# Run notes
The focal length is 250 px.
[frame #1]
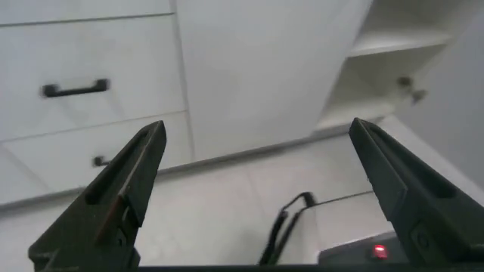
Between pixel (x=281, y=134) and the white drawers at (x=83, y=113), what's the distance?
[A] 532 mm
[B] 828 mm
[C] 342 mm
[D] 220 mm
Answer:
A
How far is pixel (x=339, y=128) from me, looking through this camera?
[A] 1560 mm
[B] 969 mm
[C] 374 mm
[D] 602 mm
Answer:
B
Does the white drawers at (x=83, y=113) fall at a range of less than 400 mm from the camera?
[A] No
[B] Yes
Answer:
A
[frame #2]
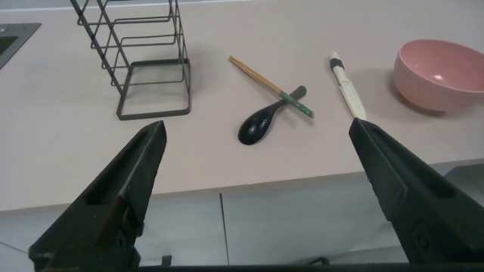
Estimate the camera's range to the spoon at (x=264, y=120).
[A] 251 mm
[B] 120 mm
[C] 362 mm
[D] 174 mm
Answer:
C
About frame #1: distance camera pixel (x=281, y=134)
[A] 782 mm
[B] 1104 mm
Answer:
A
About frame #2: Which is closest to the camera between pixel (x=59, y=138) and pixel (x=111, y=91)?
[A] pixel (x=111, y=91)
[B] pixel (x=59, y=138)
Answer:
B
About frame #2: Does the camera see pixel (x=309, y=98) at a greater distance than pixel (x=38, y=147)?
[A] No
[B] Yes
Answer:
B
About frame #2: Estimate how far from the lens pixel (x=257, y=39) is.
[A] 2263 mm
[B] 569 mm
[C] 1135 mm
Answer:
B
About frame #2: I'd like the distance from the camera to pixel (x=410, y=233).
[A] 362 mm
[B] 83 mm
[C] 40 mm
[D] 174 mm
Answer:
B
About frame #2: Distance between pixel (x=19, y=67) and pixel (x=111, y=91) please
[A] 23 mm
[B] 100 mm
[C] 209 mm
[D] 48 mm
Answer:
C
